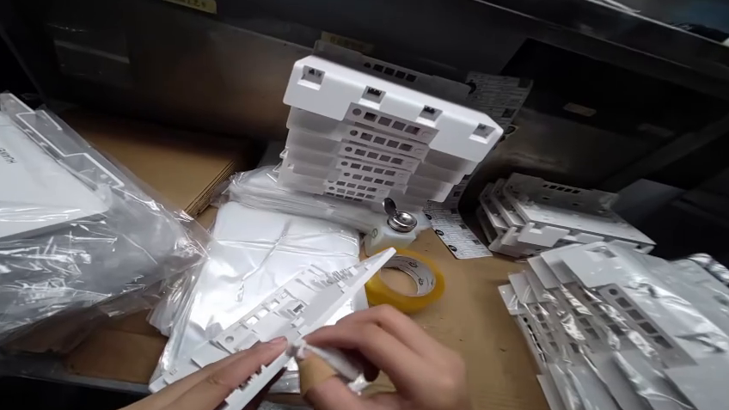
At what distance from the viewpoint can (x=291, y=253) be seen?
14.47 inches

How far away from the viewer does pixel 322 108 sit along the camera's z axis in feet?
0.93

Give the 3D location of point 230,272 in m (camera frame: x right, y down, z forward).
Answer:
(-0.171, 0.113, 0.316)

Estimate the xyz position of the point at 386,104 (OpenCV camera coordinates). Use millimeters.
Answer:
(20, -130, 287)

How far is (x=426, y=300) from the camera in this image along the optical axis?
366mm

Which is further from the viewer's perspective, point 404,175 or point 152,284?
point 404,175

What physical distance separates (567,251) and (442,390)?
32.9cm

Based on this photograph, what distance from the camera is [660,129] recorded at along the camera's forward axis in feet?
1.66

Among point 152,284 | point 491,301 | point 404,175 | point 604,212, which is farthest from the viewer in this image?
point 604,212

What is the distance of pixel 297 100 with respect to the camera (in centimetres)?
27.7

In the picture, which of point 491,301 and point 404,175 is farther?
point 491,301

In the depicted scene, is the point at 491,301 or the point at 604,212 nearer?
the point at 491,301

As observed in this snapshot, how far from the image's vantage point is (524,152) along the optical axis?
567 millimetres

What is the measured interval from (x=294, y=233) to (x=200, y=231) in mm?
135

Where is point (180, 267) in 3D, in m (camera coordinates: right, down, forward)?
(-0.197, 0.088, 0.262)

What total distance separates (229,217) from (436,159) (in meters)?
0.31

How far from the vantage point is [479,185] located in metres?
0.64

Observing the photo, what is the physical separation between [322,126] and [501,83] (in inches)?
11.95

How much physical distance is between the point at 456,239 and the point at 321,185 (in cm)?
31.1

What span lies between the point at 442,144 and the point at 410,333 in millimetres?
254

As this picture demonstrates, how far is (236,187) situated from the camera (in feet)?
1.36

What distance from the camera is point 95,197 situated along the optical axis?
17.4 cm

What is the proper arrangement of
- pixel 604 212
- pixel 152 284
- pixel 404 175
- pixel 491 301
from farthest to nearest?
1. pixel 604 212
2. pixel 491 301
3. pixel 404 175
4. pixel 152 284
